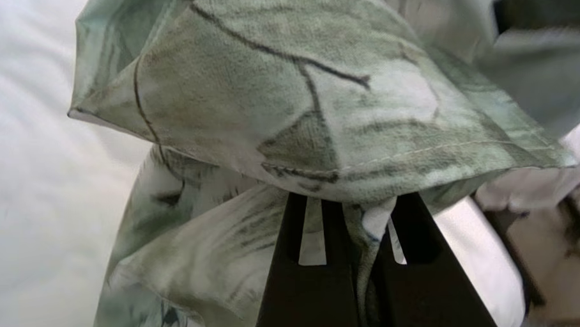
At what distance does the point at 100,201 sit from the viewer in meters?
0.36

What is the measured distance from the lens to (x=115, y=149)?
0.38m

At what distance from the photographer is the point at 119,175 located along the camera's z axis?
0.38 m

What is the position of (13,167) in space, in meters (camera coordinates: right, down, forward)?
(-0.223, 0.003, 0.341)

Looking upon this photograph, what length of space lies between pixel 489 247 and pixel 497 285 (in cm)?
5.1

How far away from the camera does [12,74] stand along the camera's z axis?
1.223 ft

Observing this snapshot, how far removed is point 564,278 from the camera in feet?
4.91

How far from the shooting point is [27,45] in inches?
15.40

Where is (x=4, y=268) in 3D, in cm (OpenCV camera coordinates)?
(-20.9, 7.7, 31.1)

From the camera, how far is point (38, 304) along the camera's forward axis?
310 mm

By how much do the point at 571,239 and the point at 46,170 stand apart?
6.102ft

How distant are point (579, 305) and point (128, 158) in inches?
67.07

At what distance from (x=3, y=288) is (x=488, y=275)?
528mm

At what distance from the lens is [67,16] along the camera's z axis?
1.384 feet

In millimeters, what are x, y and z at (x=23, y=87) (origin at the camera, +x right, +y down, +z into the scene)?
(-235, -67, 373)

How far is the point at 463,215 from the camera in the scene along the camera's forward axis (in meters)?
0.56
